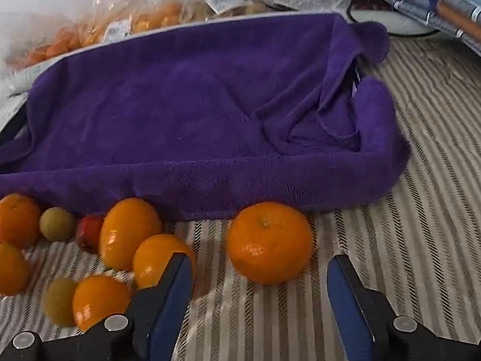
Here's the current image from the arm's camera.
[request] Would you say the round orange tangerine at pixel (x=269, y=241) is wider than 60 mm? Write 1 for yes and 0 for no.
[reply] 0
[request] To end up at the purple towel-draped tray at pixel (x=189, y=120), does the round orange tangerine at pixel (x=269, y=241) have to move farther from the camera or closer to it?
[reply] farther
[request] Take the round orange tangerine at pixel (x=269, y=241) as the reference point: in the frame, is the purple towel-draped tray at pixel (x=189, y=120) up or down from it?
[reply] up
[request] Moving the purple towel-draped tray at pixel (x=189, y=120) toward the round orange tangerine at pixel (x=269, y=241): is that a move to the left or to the right in this view?
[reply] right
